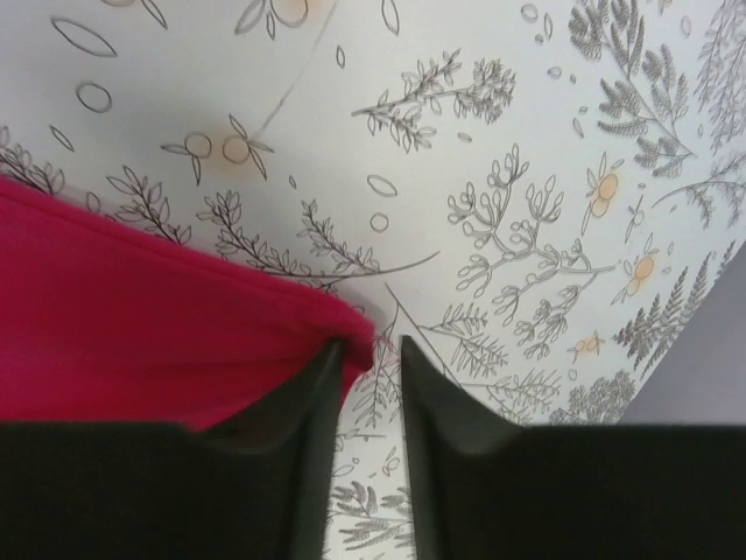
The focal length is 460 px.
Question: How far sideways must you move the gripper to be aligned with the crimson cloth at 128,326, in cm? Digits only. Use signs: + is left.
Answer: +6.2

